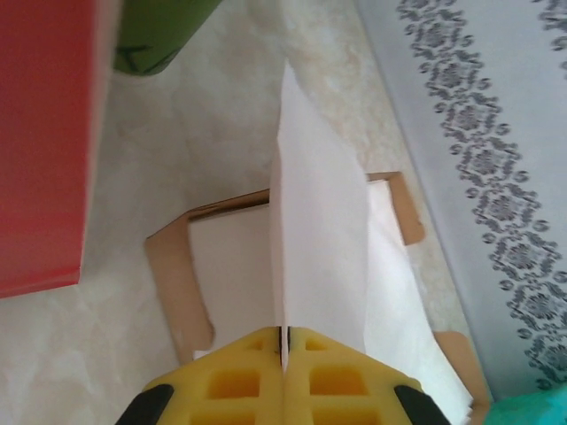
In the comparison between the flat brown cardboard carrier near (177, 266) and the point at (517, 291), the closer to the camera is the flat brown cardboard carrier near (177, 266).
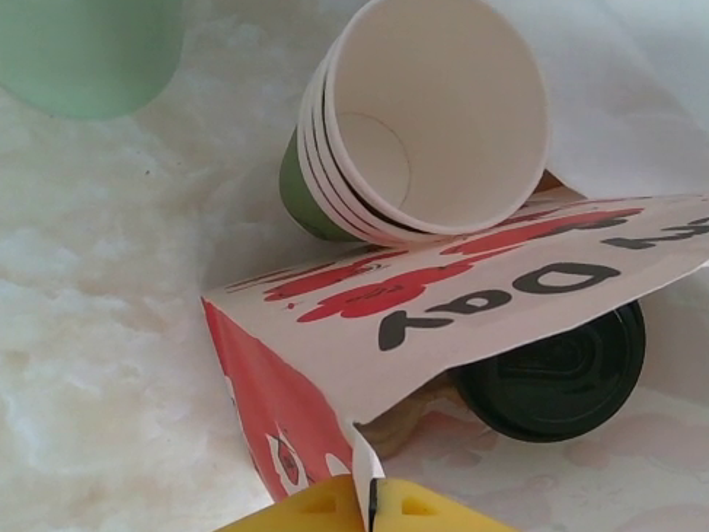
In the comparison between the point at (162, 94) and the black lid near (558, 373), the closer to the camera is the black lid near (558, 373).
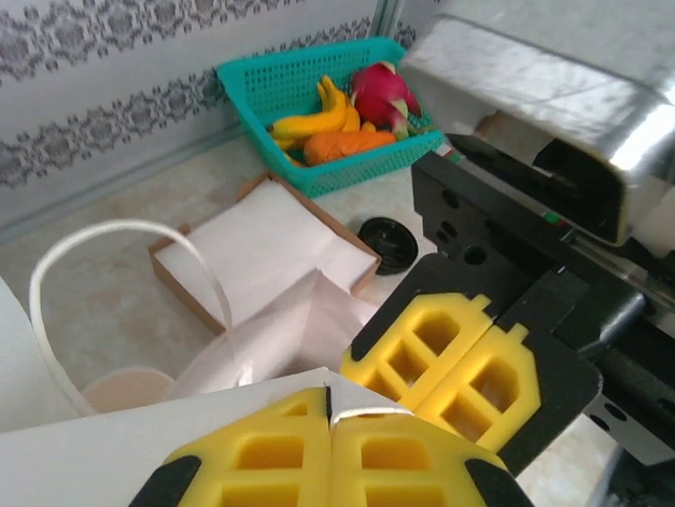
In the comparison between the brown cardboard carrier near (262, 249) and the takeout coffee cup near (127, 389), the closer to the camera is the takeout coffee cup.
